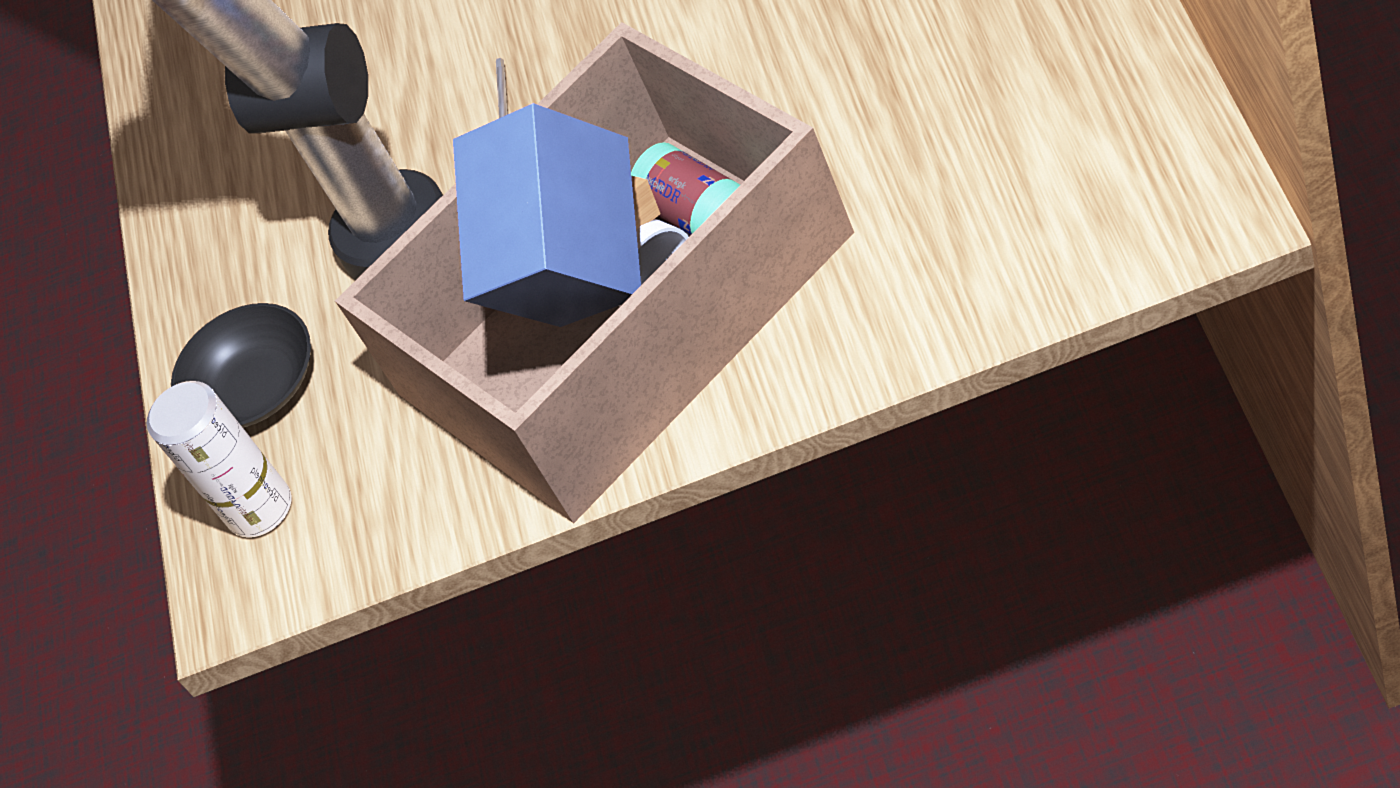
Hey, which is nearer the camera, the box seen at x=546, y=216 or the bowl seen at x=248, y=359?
the box

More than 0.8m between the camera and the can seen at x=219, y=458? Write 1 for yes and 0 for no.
1

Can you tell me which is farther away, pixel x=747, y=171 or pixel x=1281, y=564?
pixel x=1281, y=564

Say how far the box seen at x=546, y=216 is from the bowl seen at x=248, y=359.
0.36m

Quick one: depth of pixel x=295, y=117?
1.78m

